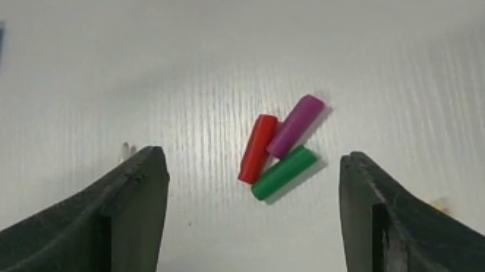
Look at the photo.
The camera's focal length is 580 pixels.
Is the magenta cap @ x=311, y=106 at a distance of more than 30 cm from the gripper's fingertips, in a straight line?
Answer:
No
would the gripper's fingertips end up short of the red cap @ x=265, y=126 after going 5 cm forward?
Answer:
Yes
